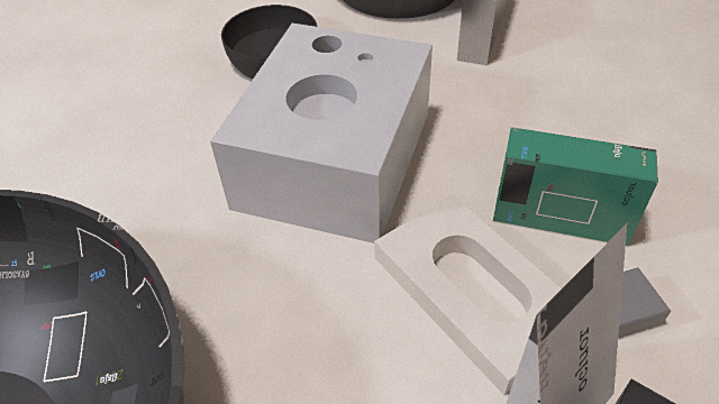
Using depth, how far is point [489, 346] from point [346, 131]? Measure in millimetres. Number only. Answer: 134
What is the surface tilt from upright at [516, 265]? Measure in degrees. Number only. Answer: 90
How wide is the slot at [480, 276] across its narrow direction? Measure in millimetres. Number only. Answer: 29
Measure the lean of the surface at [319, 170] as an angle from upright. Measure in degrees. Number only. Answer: 1
